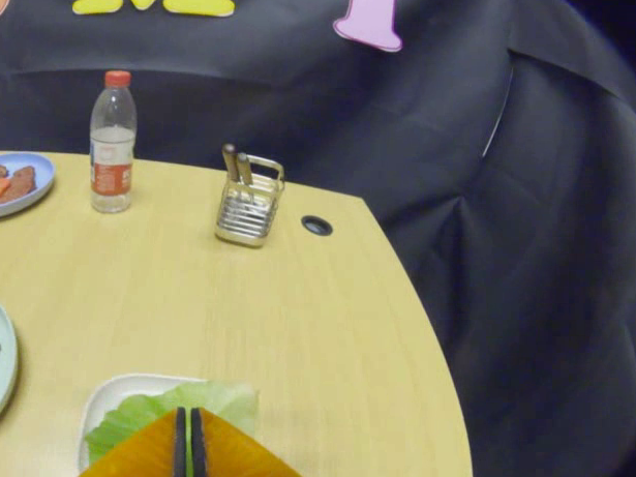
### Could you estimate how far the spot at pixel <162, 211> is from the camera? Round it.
46 centimetres.

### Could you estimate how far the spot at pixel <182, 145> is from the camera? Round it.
68 centimetres.

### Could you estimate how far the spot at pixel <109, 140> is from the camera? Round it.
34 centimetres.

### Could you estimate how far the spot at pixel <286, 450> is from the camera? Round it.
23 centimetres.

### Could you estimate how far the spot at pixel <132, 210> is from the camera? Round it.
44 centimetres.

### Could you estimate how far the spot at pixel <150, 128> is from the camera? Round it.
63 centimetres.

